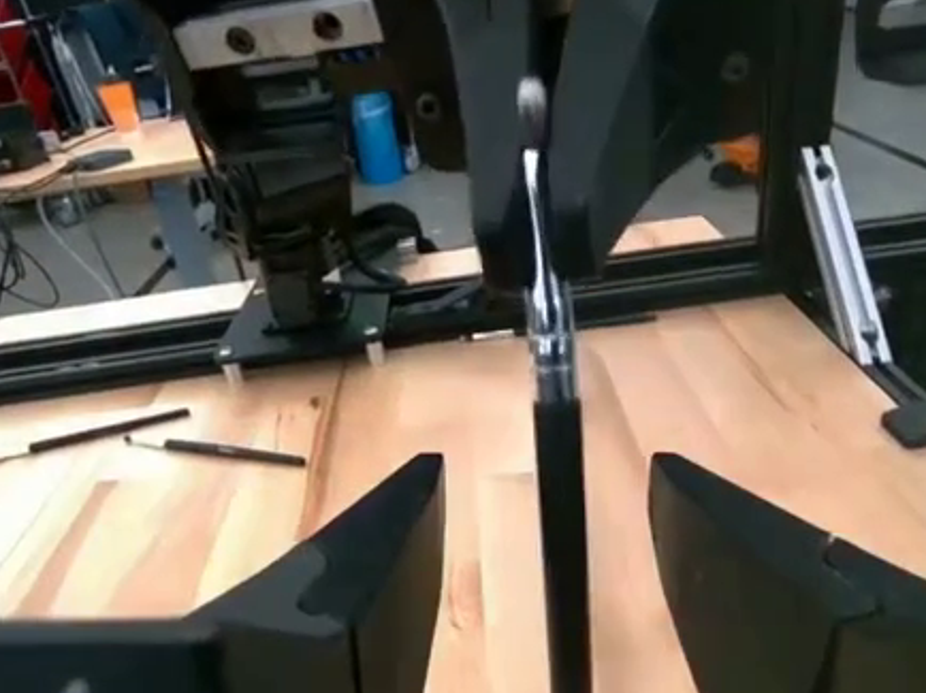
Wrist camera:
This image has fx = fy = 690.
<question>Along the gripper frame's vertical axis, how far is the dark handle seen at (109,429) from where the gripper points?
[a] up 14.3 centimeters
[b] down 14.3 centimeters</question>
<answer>b</answer>
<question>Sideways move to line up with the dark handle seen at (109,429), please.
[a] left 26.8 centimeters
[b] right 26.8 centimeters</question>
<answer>a</answer>
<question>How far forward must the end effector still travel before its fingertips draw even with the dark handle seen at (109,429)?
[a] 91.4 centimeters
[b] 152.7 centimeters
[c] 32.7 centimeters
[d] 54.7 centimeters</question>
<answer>c</answer>
